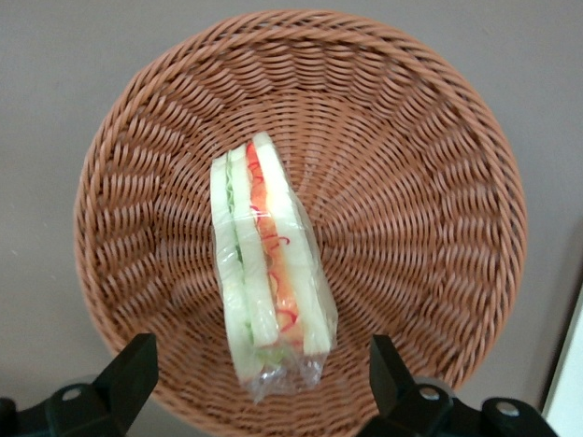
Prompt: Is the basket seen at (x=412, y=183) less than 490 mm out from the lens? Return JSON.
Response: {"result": true}

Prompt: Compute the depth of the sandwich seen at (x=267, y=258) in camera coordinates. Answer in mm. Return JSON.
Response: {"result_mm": 191}

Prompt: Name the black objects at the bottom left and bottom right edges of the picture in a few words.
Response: Robot gripper fingers

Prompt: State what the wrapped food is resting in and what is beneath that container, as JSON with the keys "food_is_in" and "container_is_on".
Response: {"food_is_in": "round woven basket", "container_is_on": "grey surface"}

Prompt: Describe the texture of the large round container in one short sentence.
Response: It has a woven, wicker-like texture.

